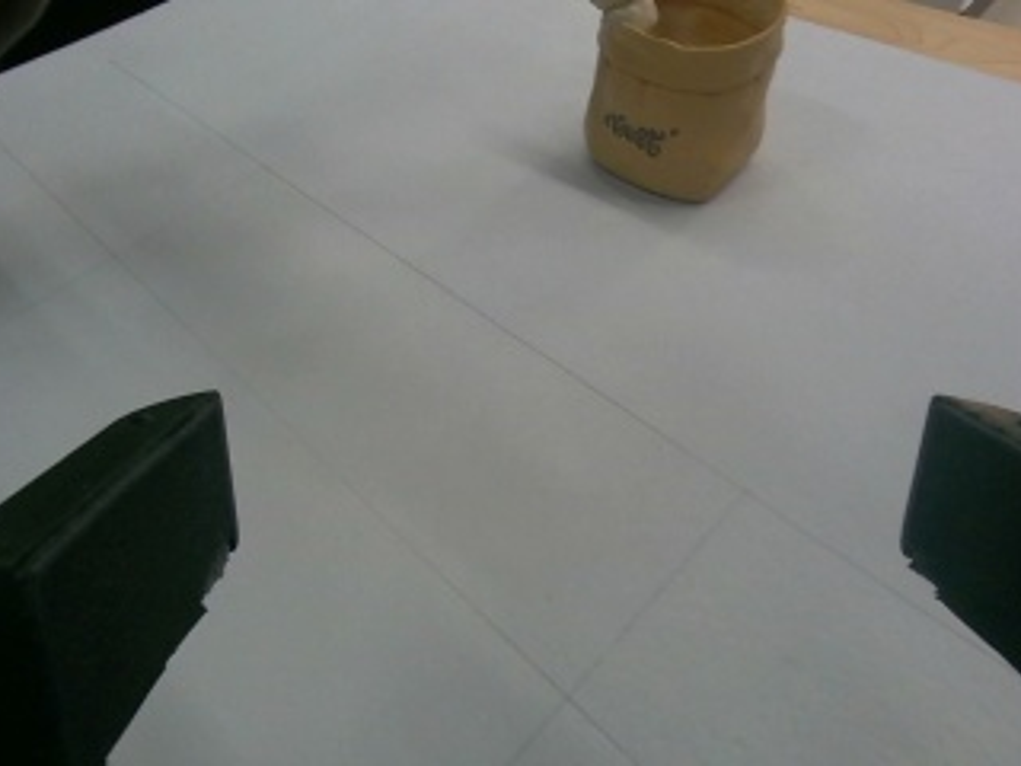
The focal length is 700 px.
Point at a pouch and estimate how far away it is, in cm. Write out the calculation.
Location: (681, 97)
Edges: (590, 89), (762, 104)
Span in pixels = sqrt((762 - 590)^2 + (104 - 89)^2) = 173 px
True span: about 7.6 cm
Distance from the camera = focal length * true span / span in pixels = 700 * 7.6 / 173 = 30.8 cm
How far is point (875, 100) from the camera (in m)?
0.37
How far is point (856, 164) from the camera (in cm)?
33.9
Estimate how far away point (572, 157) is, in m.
0.36
